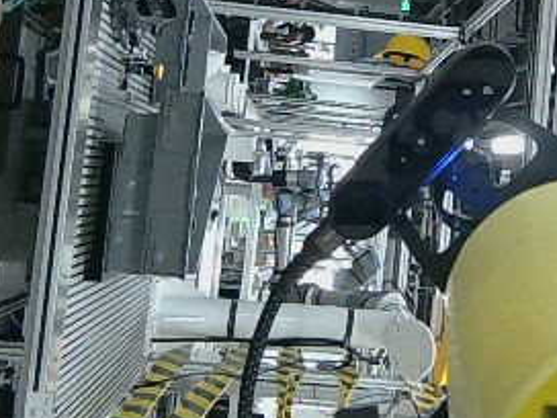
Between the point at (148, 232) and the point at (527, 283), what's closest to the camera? The point at (527, 283).
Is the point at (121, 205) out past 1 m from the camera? Yes.
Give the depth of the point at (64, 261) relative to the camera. About 1.93 m.
